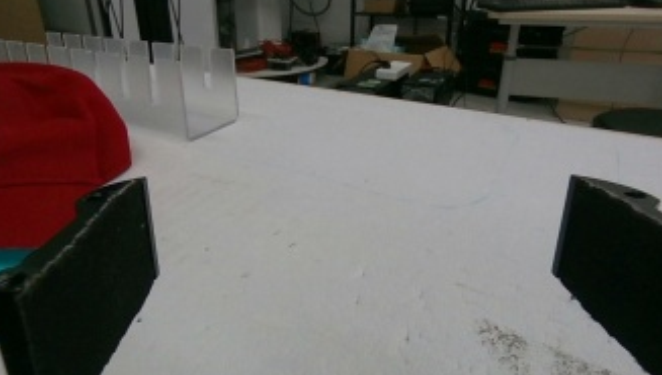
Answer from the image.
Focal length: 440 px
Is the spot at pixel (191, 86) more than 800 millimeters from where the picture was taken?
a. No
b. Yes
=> a
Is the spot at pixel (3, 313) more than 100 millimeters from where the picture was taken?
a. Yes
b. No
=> b
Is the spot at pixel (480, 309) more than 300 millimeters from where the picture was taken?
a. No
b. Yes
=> a
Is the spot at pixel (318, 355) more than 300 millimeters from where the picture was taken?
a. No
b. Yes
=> a
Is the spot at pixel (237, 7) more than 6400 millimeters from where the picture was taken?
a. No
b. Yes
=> a
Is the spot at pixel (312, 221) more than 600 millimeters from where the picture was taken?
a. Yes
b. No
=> b
